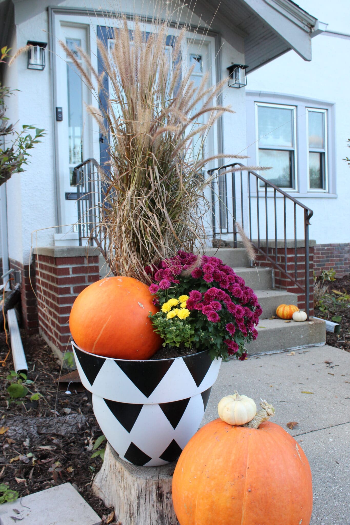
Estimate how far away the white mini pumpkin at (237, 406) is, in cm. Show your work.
Edges: (217, 408), (256, 408)
Physical span: about 11.9 cm
Span in the image = 256 - 217 = 39 px
Focal length: about 380 px
Distance from the camera = focal length * physical span / span in the image = 380 * 11.9 / 39 = 115.9 cm
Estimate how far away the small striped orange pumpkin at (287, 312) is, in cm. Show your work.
Edges: (276, 309), (298, 310)
Physical span: about 20.3 cm
Span in the image = sqrt((298 - 276)^2 + (310 - 309)^2) = 22 px
Distance from the camera = focal length * physical span / span in the image = 380 * 20.3 / 22 = 350.6 cm
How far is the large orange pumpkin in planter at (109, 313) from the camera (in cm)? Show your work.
Edges: (70, 310), (157, 310)
Physical span: about 30.4 cm
Span in the image = 157 - 70 = 87 px
Distance from the camera = focal length * physical span / span in the image = 380 * 30.4 / 87 = 132.8 cm
